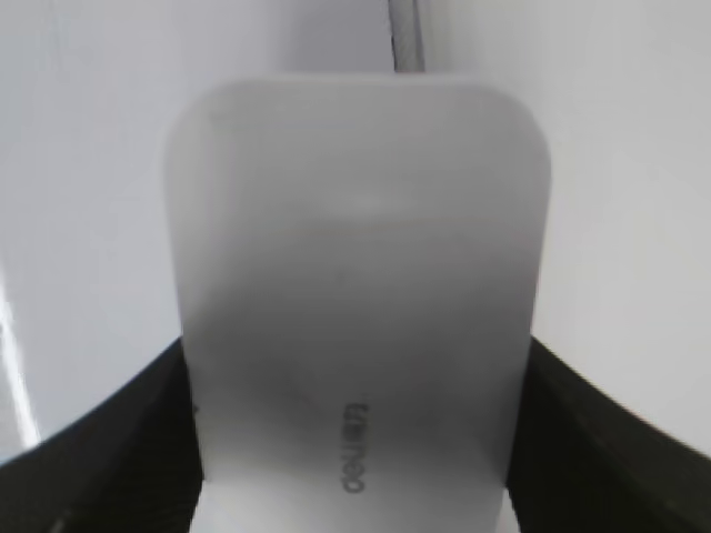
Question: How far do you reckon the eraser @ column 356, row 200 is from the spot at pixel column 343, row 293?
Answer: 16 mm

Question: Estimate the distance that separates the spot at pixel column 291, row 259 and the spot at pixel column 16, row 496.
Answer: They're about 48 mm apart.

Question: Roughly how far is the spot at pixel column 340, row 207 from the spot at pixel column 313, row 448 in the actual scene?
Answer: Looks like 47 mm.

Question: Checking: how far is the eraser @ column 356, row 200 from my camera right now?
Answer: Roughly 88 mm.

